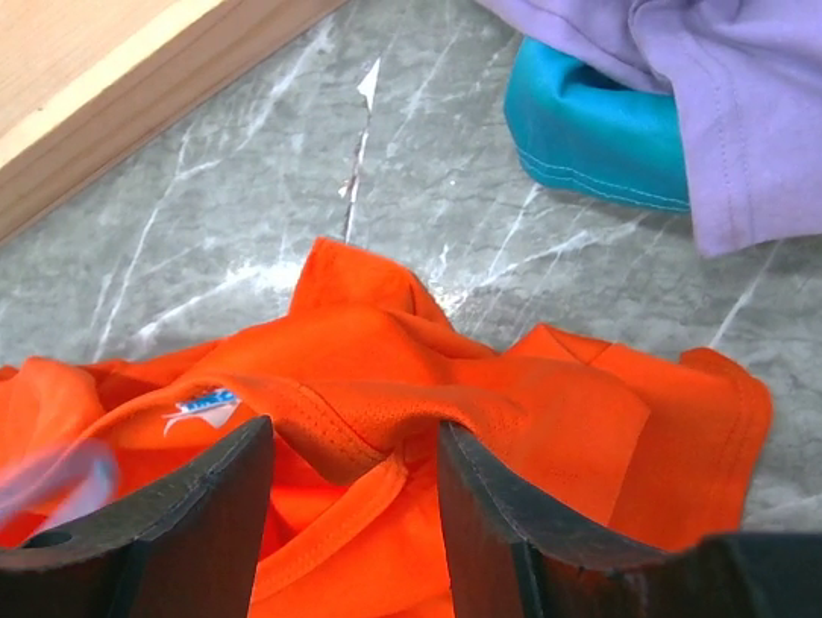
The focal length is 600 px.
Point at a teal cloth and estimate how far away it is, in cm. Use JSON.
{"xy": [598, 137], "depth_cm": 22.7}
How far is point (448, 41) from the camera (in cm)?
30.4
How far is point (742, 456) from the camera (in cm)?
25.0
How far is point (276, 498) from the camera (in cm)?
25.3
